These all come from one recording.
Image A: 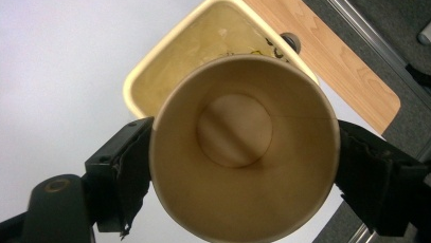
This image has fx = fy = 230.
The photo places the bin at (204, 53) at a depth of 12.7 inches.
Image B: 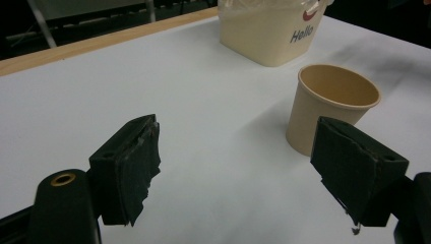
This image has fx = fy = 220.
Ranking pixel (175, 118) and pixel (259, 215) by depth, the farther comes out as pixel (175, 118).
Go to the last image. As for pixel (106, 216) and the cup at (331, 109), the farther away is the cup at (331, 109).
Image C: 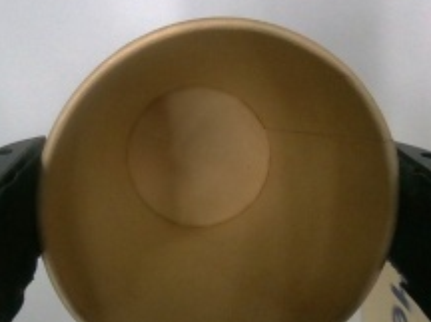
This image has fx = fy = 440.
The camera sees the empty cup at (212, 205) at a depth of 6.5 inches.
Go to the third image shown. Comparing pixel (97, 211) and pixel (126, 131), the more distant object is pixel (126, 131).
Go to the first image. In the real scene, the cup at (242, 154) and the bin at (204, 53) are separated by 8.0 inches, point to point.
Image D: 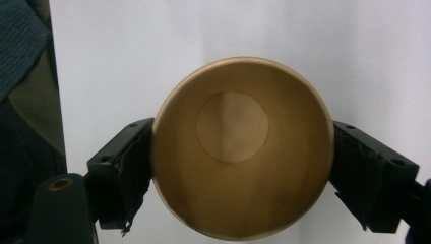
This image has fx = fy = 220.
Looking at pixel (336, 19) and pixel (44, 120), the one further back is pixel (44, 120).
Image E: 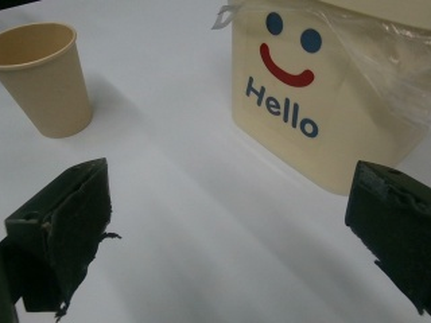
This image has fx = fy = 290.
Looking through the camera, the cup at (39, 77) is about 8.4 inches away.
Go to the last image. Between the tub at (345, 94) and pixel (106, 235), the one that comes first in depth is the tub at (345, 94).
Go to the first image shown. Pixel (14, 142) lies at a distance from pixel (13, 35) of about 6.2 inches.
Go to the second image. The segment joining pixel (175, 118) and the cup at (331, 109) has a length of 6.8 inches.
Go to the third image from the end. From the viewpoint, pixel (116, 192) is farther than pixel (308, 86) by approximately 1.7 inches.
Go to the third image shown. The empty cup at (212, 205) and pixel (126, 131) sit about 1.7 inches from each other.
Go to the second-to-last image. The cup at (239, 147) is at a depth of 6.4 inches.
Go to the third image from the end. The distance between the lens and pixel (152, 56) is 3.3 inches.
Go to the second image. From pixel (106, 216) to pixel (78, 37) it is 79.3 inches.
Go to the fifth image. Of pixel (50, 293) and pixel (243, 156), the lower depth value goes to pixel (50, 293).
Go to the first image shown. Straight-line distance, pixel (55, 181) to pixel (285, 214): 3.1 inches.
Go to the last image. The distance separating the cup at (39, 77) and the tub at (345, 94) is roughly 8.4 inches.
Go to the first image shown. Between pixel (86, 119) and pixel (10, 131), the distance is 4.0 inches.
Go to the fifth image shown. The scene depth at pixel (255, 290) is 7.1 inches.
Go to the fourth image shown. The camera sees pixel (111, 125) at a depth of 6.9 inches.
